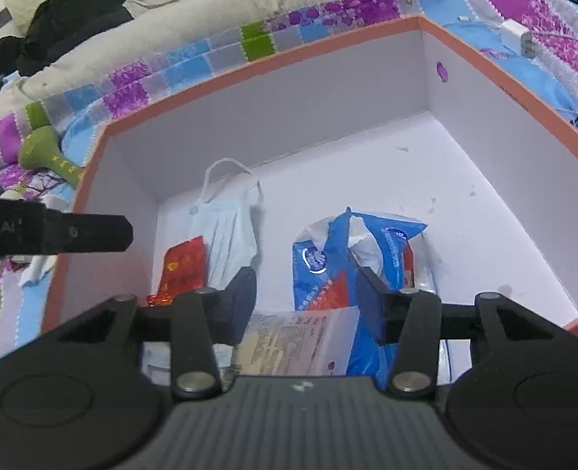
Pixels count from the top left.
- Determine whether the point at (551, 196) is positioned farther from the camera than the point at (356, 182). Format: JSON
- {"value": false}
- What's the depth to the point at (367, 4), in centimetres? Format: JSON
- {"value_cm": 54.9}
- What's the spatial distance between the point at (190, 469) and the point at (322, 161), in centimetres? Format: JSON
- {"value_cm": 36.3}
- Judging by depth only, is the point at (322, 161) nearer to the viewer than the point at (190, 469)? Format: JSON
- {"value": false}
